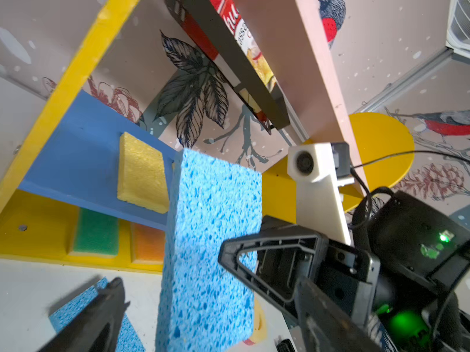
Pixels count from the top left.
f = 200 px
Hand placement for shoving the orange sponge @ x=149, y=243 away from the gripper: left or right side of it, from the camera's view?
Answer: Right.
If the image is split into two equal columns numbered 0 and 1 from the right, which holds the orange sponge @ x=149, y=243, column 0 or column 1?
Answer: Column 1.
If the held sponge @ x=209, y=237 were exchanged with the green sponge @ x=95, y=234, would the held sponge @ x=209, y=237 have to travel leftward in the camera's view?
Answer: Yes.
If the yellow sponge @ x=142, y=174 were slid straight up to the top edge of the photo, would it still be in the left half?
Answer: Yes.
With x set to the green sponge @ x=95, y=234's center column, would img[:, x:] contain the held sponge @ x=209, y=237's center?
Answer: Yes.
